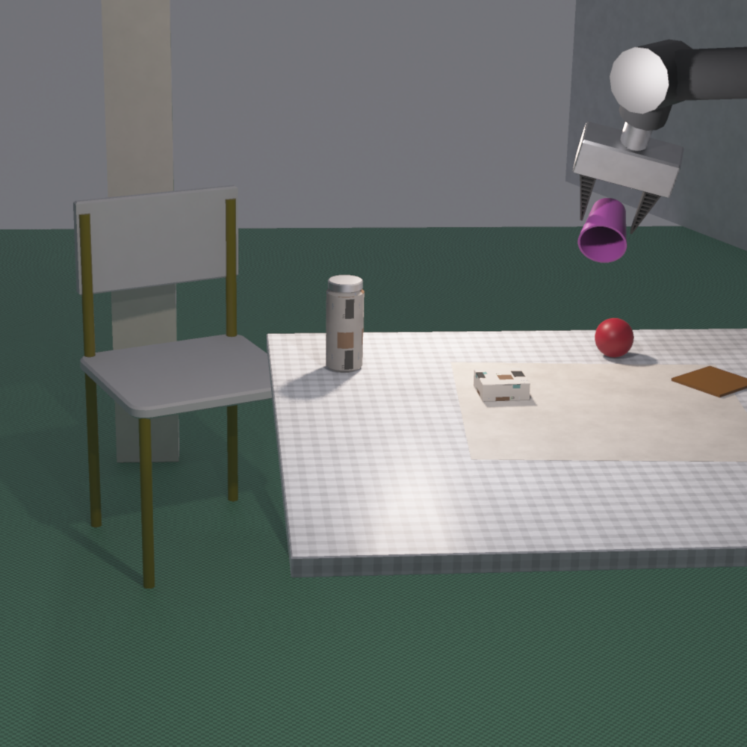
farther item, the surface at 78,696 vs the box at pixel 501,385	surface at 78,696
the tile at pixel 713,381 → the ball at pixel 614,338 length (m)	0.18
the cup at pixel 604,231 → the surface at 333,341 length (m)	0.48
